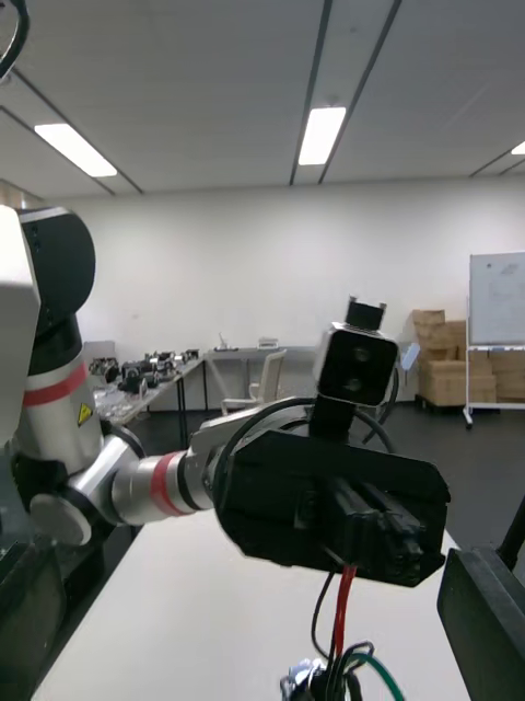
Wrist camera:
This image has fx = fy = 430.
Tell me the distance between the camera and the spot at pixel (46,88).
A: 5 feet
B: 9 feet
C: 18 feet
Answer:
B
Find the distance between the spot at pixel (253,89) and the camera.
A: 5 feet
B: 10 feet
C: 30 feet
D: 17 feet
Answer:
B
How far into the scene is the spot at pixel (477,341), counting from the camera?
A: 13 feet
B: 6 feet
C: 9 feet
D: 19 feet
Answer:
A
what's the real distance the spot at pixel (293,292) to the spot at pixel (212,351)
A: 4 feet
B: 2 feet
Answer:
A
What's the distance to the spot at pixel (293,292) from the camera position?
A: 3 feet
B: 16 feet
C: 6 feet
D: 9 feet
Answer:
B
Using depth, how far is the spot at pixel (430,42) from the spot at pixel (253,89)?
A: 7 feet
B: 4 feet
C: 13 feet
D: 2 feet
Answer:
B
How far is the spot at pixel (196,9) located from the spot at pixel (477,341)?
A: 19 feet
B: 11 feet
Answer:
B
